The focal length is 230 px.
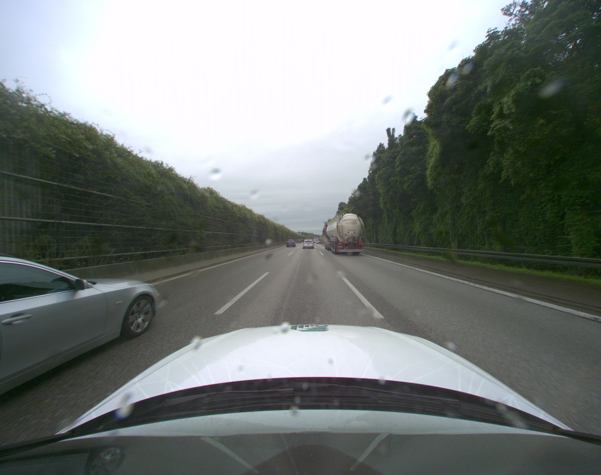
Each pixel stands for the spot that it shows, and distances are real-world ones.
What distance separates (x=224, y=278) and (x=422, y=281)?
7334mm

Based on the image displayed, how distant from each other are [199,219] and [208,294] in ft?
28.4

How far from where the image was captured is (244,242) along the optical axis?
24134 mm

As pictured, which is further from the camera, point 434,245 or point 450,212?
point 434,245

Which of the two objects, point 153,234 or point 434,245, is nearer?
point 153,234

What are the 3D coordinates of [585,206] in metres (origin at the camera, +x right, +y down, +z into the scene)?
(11.32, -1.20, 8.79)

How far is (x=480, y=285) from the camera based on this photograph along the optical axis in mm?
7059

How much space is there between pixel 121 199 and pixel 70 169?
5.34 ft

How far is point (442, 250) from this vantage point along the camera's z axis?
16073 millimetres

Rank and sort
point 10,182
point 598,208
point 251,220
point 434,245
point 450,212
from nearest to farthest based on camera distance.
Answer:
point 10,182 < point 598,208 < point 450,212 < point 434,245 < point 251,220

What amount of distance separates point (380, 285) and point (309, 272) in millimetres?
3904

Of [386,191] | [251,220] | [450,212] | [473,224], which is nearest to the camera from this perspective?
[473,224]

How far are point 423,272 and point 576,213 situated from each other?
6.26 m

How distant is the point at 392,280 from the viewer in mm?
8069

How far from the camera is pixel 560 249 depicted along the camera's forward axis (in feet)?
34.0

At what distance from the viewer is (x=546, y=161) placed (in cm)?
914

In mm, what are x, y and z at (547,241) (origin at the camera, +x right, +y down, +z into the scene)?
(11794, 220, 10628)

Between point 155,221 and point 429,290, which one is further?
point 155,221

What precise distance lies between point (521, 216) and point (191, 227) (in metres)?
17.7

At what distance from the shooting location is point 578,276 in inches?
341

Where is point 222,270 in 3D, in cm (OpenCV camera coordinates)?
(-388, 164, 1151)

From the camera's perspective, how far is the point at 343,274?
31.5ft

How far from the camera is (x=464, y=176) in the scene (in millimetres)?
13889
